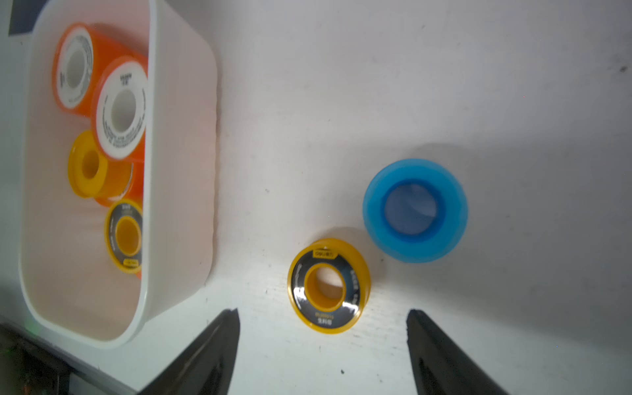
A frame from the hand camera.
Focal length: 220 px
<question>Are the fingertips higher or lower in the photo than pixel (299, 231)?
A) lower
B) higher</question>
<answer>A</answer>
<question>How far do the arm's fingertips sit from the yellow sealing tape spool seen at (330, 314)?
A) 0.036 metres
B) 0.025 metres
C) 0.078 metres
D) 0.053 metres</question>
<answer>D</answer>
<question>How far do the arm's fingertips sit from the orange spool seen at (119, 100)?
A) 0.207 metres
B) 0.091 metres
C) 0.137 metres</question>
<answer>A</answer>
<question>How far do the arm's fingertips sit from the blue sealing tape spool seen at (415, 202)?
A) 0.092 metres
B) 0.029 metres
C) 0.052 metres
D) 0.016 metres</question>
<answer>A</answer>
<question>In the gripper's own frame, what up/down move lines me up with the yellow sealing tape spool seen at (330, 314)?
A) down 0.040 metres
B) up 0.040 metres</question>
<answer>A</answer>
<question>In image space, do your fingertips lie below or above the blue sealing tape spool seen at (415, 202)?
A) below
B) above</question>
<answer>A</answer>
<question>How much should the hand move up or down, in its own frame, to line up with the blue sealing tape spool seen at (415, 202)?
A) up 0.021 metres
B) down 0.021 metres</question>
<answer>A</answer>
